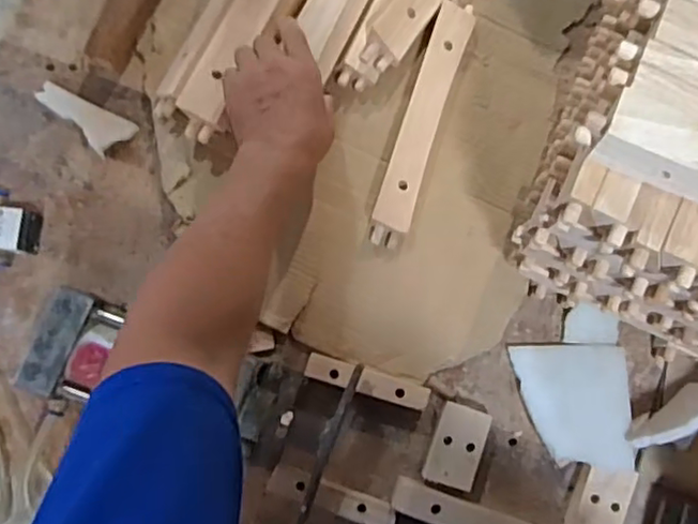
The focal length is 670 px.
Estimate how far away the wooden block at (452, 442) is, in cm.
67.0
